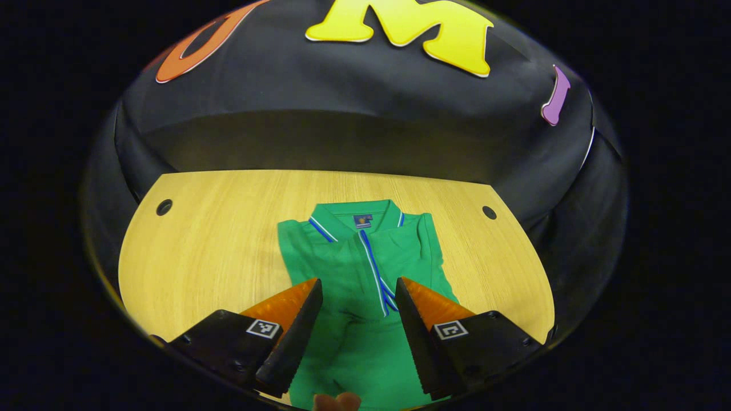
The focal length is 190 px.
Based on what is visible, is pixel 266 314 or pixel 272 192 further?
pixel 272 192

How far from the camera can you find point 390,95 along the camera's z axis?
0.255 m

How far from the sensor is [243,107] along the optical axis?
0.224 m

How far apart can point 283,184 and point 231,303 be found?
0.274 metres

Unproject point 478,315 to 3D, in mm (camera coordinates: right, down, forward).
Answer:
(63, 65, 68)

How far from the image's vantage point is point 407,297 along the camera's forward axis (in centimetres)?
11.3

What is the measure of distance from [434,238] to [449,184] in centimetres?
23.0

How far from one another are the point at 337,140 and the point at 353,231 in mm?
198

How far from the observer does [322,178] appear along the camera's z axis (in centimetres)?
38.4

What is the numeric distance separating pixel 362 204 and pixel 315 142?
16.6 cm

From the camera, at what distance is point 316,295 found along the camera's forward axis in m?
0.125

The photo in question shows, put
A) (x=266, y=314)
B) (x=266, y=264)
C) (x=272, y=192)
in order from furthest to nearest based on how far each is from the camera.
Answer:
1. (x=272, y=192)
2. (x=266, y=264)
3. (x=266, y=314)

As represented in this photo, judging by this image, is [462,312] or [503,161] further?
[503,161]

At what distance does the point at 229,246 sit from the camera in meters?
0.233

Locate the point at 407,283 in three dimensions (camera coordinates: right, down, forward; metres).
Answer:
(0.037, 0.068, 0.134)

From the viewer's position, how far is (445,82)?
23.1 centimetres

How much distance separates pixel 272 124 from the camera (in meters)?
0.271

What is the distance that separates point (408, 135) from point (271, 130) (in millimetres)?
267

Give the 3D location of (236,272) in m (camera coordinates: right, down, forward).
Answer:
(-0.183, 0.104, 0.206)

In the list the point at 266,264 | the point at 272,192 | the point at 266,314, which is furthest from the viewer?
the point at 272,192

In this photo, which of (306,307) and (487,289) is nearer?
(306,307)

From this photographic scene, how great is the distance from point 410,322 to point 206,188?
454mm

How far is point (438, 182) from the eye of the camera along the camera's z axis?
444 mm
